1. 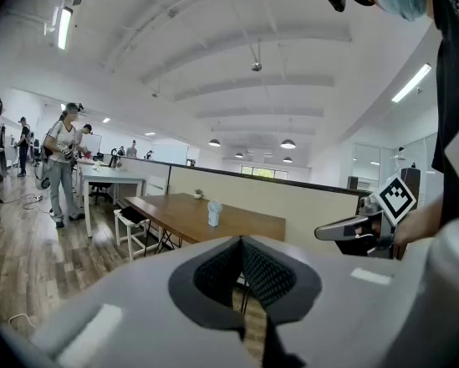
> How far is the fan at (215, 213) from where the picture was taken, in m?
0.62 metres.
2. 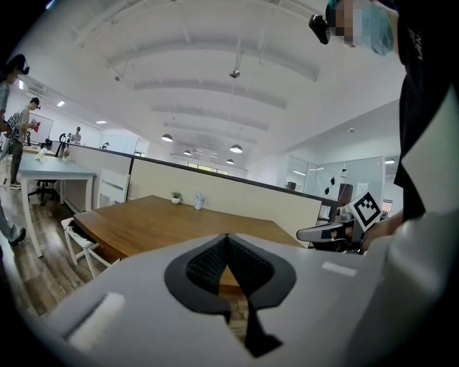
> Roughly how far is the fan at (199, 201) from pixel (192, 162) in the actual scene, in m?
6.16 metres.
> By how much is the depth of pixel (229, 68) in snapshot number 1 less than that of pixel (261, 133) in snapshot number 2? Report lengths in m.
1.84 metres.
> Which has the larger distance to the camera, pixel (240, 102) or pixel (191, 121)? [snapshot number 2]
Pixel (191, 121).
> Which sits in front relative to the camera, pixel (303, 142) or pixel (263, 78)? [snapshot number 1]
Pixel (263, 78).
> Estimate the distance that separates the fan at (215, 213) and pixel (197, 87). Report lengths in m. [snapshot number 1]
4.40 metres.
